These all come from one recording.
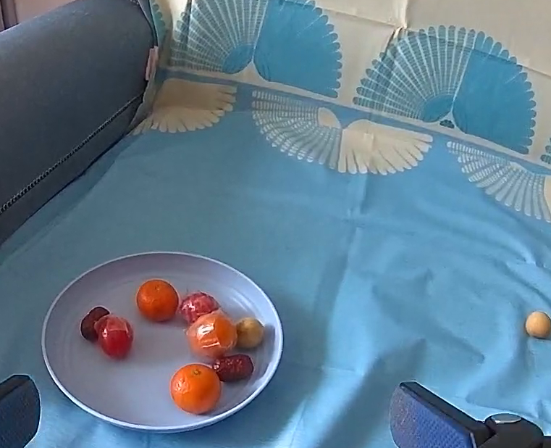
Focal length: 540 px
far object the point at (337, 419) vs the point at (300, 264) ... The point at (300, 264)
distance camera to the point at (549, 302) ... 0.535m
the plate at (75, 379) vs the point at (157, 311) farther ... The point at (157, 311)
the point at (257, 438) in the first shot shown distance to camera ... 0.381m
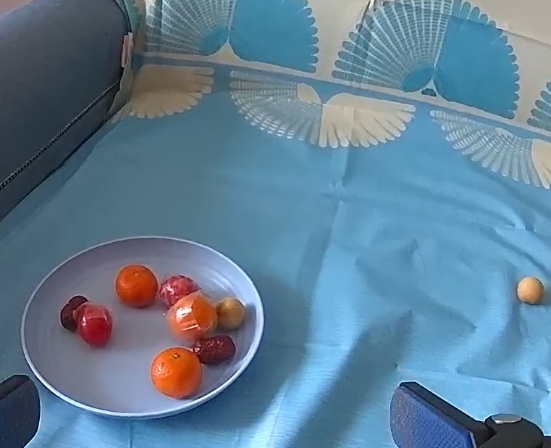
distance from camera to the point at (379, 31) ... 0.736m
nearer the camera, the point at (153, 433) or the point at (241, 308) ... The point at (153, 433)
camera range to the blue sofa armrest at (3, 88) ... 0.543m
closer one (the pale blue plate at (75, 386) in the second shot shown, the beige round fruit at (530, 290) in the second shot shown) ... The pale blue plate
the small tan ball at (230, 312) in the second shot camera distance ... 0.437m
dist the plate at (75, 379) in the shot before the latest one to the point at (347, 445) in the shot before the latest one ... 0.218m
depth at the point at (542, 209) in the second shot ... 0.604m
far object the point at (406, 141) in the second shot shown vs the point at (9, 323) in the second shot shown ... The point at (406, 141) in the second shot shown
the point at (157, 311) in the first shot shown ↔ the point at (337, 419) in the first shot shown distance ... 0.179m
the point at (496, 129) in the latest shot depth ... 0.741m
